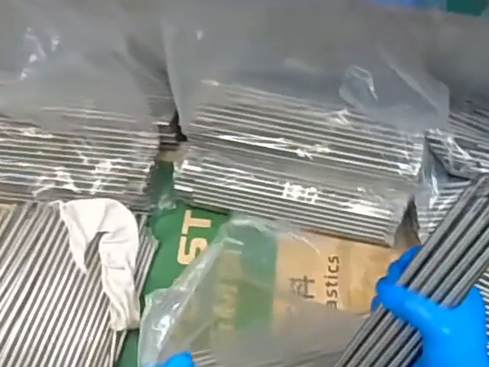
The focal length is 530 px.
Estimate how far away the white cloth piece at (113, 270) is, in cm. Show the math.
Opposite edges: (92, 199), (128, 330)
Actual size: about 15.9 cm
Size in pixels = sqrt((128 - 92)^2 + (330 - 199)^2) = 136 px
Depth = focal length * actual size / size in pixels = 530 * 15.9 / 136 = 62.0 cm
